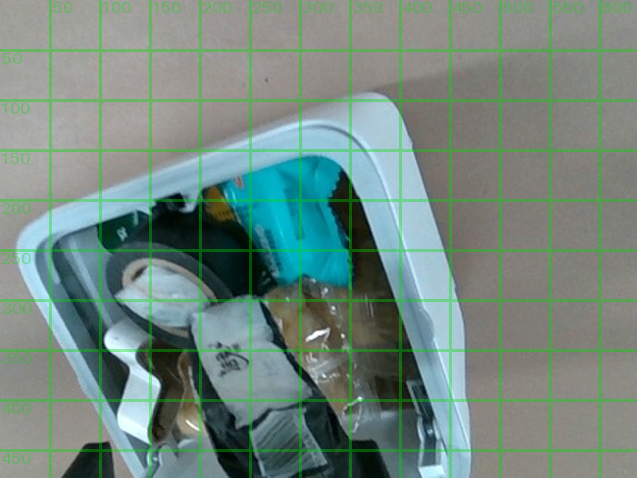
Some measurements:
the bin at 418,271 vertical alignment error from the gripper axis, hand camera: 2.0 in up
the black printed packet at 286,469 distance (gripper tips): 0.9 in
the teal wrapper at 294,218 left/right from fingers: 0.8 in right
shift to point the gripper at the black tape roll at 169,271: 1.0 in left, 1.9 in up
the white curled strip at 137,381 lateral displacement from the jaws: 1.7 in left
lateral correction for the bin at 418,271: 2.4 in right
